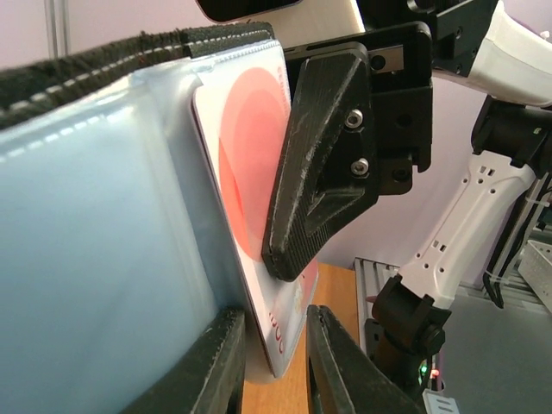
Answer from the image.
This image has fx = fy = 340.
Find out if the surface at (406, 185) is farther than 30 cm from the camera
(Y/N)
N.
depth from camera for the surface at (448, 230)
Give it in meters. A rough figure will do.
~0.41 m.
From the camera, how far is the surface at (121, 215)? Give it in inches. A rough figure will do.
~2 in.
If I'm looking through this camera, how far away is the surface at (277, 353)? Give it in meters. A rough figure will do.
~0.09 m.
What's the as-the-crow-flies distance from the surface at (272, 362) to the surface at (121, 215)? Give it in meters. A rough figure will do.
~0.06 m.
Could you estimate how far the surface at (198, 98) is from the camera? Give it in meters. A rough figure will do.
~0.07 m.
